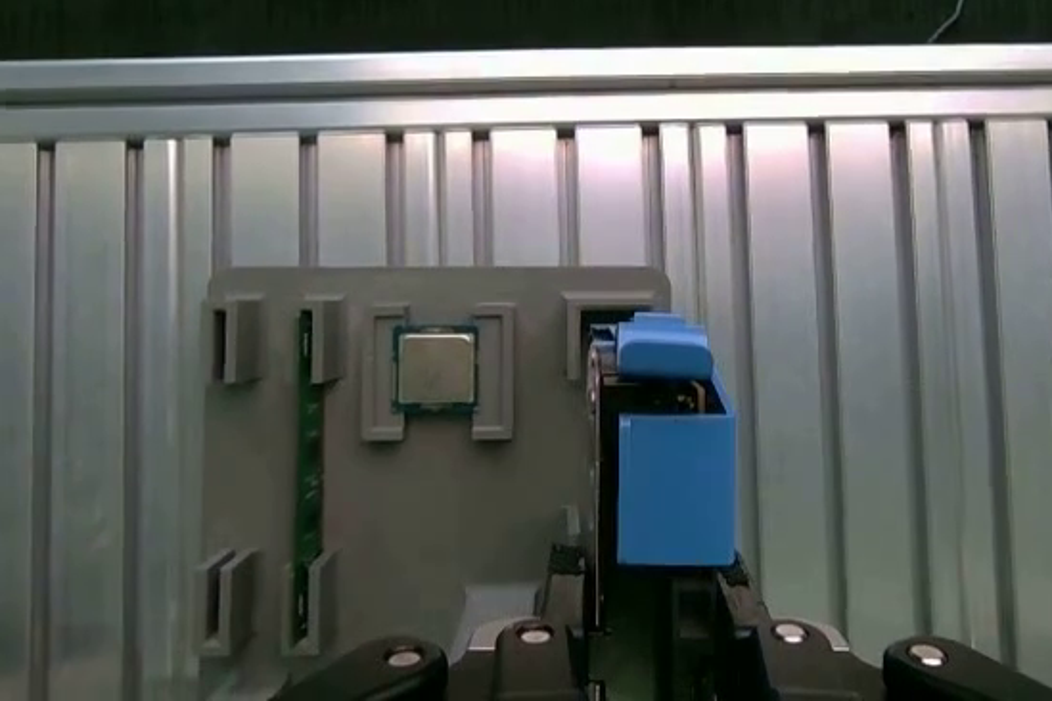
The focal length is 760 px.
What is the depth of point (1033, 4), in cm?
122.7
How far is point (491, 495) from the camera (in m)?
0.331
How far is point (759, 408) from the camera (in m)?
0.348
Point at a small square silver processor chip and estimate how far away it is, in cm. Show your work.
Pixel: (435, 380)
Endpoints: (435, 330), (435, 410)
Apparent size = 410 - 330 = 80 px
Actual size ≈ 3.4 cm
Depth = focal length · actual size / apparent size = 760 · 3.4 / 80 = 32.3 cm
